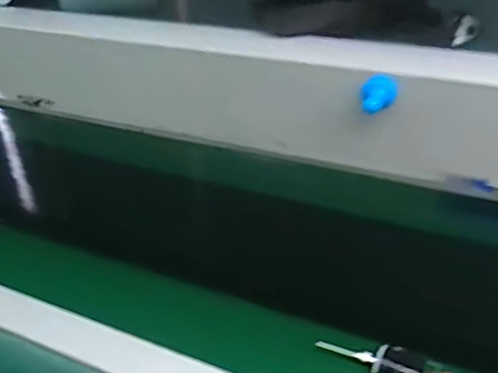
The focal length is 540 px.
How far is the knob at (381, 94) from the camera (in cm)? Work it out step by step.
Endpoints: (377, 74), (377, 113)
Real span ≈ 2.2 cm
Span in the image = 113 − 74 = 39 px
Distance from the camera = focal length × real span / span in the image = 540 × 2.2 / 39 = 30.5 cm
